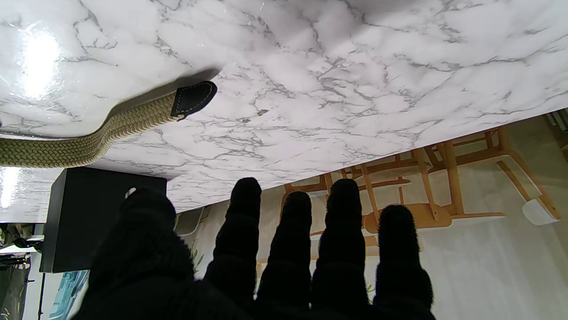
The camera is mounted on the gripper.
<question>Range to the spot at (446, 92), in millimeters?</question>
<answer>251 millimeters</answer>
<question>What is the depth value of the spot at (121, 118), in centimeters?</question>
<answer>23.1 centimeters</answer>
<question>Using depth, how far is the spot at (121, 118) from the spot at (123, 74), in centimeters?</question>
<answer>6.2 centimeters</answer>
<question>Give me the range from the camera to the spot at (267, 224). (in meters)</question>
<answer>0.713 meters</answer>
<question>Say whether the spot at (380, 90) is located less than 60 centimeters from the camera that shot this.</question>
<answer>yep</answer>
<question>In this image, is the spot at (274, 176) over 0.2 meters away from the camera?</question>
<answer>yep</answer>
